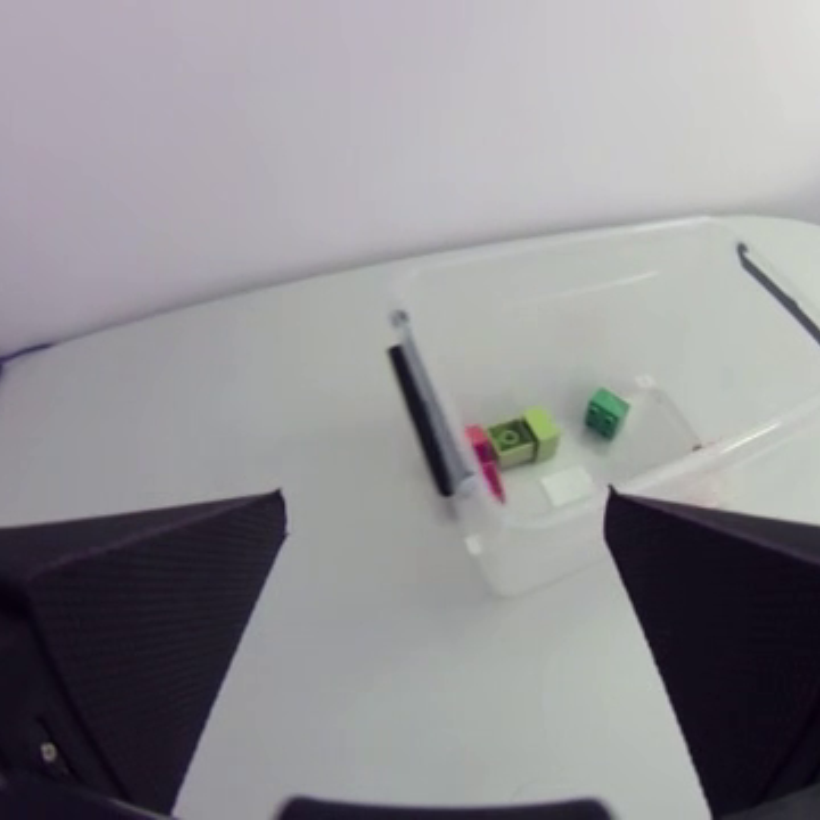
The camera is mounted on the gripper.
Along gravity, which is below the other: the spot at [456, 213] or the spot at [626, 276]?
The spot at [456, 213] is lower.
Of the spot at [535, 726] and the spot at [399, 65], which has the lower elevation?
The spot at [535, 726] is lower.
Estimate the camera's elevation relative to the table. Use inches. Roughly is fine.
The camera is at 14 inches.
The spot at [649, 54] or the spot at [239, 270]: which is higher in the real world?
The spot at [649, 54] is higher.
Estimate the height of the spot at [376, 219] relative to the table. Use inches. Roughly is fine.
Its height is 2 inches.
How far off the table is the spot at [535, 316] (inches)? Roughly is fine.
Its height is 5 inches.
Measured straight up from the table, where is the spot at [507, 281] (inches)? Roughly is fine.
It's 6 inches up.
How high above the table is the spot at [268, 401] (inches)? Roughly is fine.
Its height is 0 inches.
